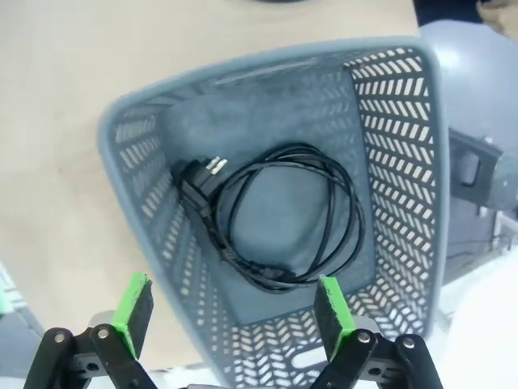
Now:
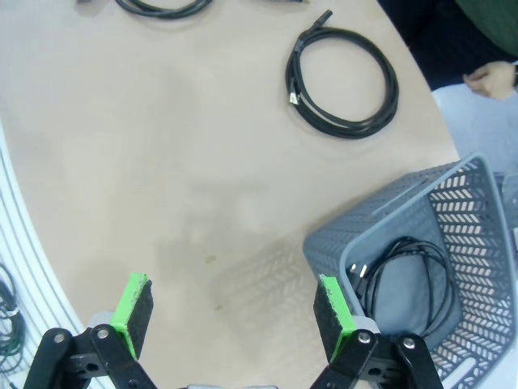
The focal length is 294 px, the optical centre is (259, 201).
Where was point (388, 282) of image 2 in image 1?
[266, 195]
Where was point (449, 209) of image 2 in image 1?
[380, 127]
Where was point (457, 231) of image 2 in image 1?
[385, 162]
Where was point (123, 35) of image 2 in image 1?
out of view
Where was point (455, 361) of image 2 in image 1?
hidden
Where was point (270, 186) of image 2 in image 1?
[133, 38]
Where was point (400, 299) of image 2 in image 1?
[281, 224]
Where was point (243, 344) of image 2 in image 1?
[79, 217]
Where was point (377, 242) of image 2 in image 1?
[260, 137]
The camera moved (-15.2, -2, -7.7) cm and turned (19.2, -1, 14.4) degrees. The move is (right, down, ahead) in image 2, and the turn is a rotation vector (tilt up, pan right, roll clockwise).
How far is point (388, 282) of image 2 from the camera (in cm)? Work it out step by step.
Match in image 1: (266, 195)
Lens distortion: too large to triangulate
Depth ≈ 36.4 cm
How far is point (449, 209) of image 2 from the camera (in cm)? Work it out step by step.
Match in image 1: (380, 127)
Lens distortion: too large to triangulate
Depth ≈ 34.6 cm
